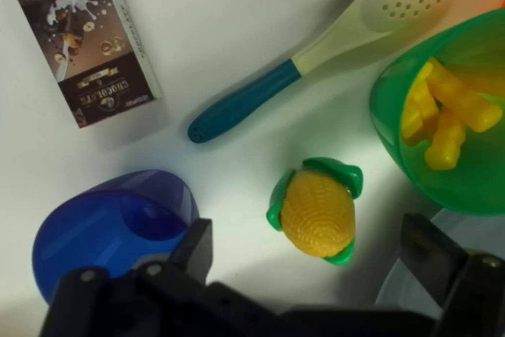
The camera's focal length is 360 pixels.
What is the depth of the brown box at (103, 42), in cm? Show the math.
Real size ≈ 5.0 cm
Opposite edges: (49, 64), (135, 30)
Size in the image = √((135 − 49)² + (64 − 30)²) = 92 px
Distance from the camera = focal length × real size ÷ size in the image = 360 × 5.0 ÷ 92 = 19.6 cm
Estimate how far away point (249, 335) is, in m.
0.079
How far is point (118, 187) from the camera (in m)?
0.173
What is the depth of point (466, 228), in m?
0.224
